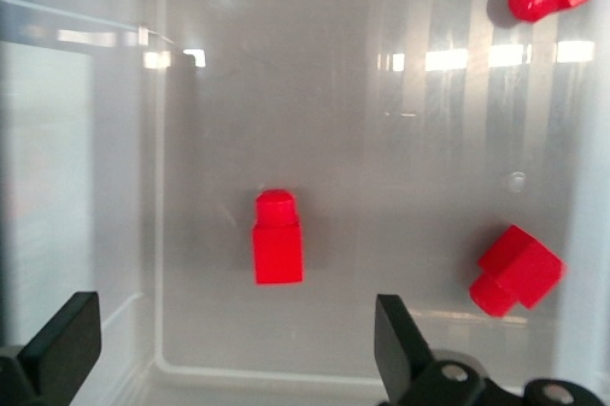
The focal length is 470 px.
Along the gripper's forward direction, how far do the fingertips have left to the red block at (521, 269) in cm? 12.7 centimeters
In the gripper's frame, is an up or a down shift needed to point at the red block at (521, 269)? down
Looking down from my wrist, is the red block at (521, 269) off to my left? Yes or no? no
